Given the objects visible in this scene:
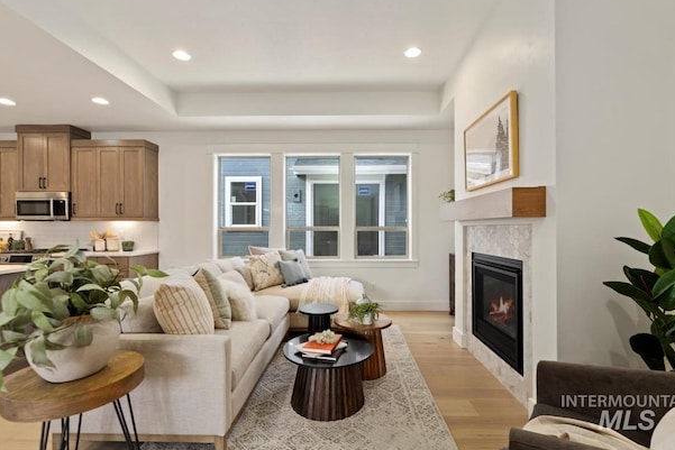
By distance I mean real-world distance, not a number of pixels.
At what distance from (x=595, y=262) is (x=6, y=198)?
6.82 m

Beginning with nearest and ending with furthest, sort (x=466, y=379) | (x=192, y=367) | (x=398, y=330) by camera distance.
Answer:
(x=192, y=367) < (x=466, y=379) < (x=398, y=330)

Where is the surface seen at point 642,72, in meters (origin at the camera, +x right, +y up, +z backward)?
(1.80, 0.90, -1.96)

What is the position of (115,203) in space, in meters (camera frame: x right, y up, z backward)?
(-3.13, 0.30, -4.77)

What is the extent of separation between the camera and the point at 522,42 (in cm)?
226

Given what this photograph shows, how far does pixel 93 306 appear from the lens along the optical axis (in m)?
1.44

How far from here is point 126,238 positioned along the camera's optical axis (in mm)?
5112

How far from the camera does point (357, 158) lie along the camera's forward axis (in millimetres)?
5248

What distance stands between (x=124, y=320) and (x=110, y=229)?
3.87 metres

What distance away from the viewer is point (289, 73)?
3.80 metres

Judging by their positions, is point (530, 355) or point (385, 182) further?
point (385, 182)

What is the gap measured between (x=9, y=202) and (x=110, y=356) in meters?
4.98

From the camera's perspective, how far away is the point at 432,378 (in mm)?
2781

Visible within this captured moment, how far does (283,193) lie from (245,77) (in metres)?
1.78

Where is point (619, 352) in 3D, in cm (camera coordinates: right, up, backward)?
(165, -75, -196)

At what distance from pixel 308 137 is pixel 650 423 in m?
4.66

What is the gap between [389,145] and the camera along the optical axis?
5.07 meters

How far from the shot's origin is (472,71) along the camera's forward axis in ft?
10.4

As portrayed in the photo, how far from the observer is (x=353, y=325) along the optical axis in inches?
107

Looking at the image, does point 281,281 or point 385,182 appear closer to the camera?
point 281,281

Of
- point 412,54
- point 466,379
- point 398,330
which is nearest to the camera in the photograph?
point 466,379

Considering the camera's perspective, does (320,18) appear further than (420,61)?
No

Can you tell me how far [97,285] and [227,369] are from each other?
79cm
